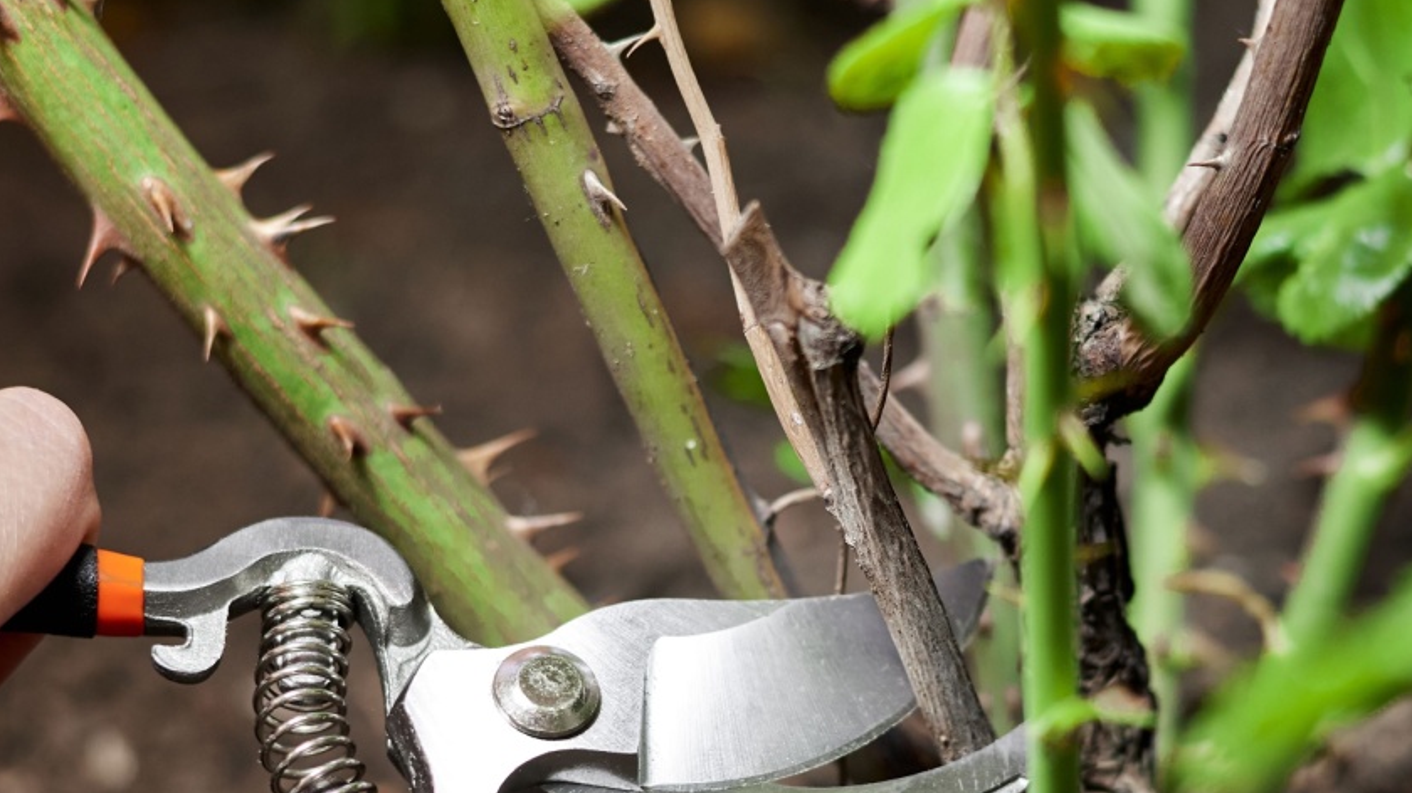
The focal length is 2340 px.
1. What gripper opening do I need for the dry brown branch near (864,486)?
I'd put it at 0.8 cm.
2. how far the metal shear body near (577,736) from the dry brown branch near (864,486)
My estimate is 5.4 cm.
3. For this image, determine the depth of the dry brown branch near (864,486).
Looks like 30.5 cm.
